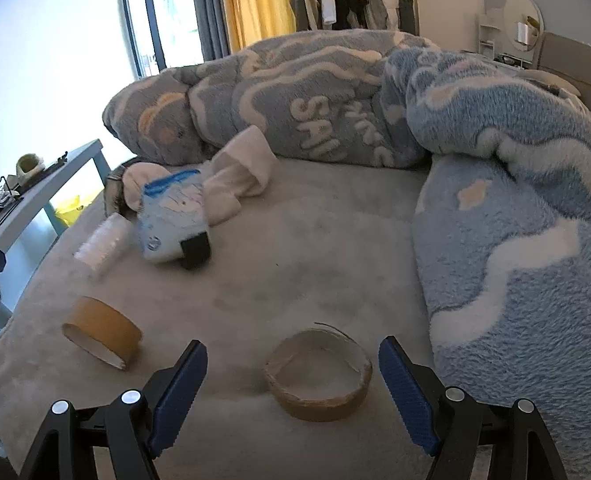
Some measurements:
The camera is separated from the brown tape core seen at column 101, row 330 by 0.108 meters.
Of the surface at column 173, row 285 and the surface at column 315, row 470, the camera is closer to the surface at column 315, row 470.
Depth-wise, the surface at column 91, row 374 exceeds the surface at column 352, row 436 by 0.022 meters.
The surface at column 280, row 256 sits 0.198 meters from the camera.
